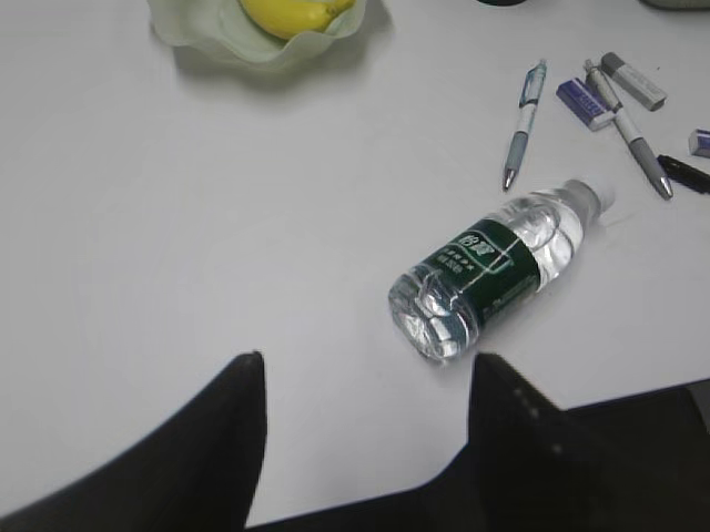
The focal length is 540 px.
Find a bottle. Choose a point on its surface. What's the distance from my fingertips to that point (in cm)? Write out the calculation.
Where the fingertips would meet: pixel (366, 388), depth ≈ 12.0 cm
Bottle: pixel (501, 261), depth ≈ 32.7 cm
Forward = object depth - fingertip depth = 32.7 - 12.0 = 20.7 cm
Right of the fingertips ≈ 8.5 cm
Down from the fingertips ≈ -2.2 cm
Straight-line distance = √(forward² + right² + down²) = √(20.7² + 8.5² + (-2.2)²) = 22.5 cm
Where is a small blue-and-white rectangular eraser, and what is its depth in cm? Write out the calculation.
Position in the image: (578, 96)
Edges: (565, 83), (606, 125)
Span in the image = √((606 - 565)² + (125 - 83)²) = 59 px
Physical span ≈ 4.9 cm
Depth = focal length · physical span / span in the image = 540 · 4.9 / 59 = 44.8 cm
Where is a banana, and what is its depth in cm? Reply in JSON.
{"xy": [284, 19], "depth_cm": 46.0}
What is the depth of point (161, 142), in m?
0.428
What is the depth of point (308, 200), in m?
0.408
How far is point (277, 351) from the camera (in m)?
0.350
